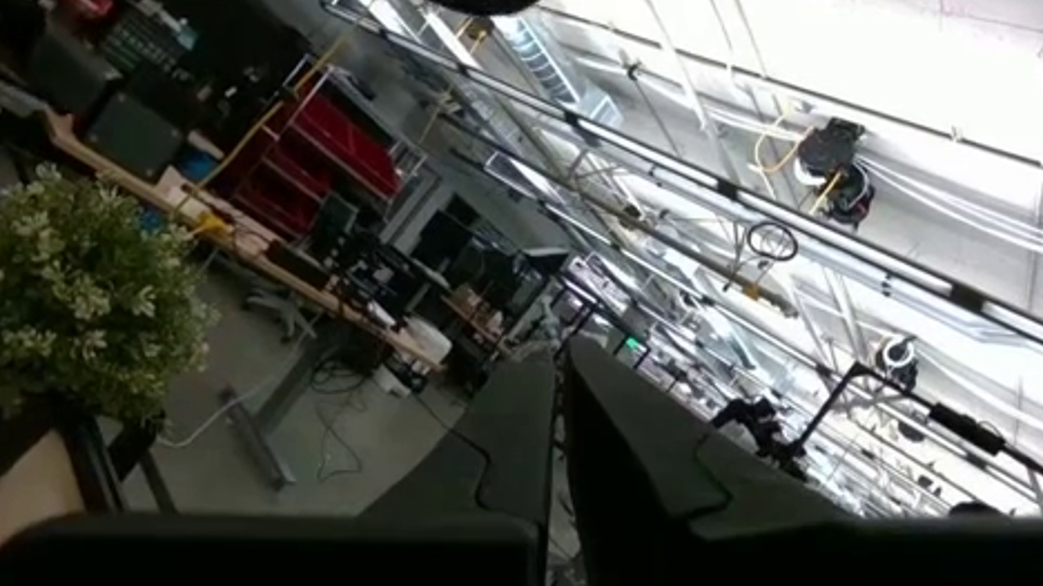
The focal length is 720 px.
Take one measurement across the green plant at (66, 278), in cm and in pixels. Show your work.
Real size ≈ 16.6 cm
Opposite edges: (33, 183), (115, 416)
Size in pixels = √((115 - 33)² + (416 - 183)²) = 247 px
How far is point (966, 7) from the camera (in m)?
2.692
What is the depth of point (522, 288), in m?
4.838
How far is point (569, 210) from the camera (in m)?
5.239
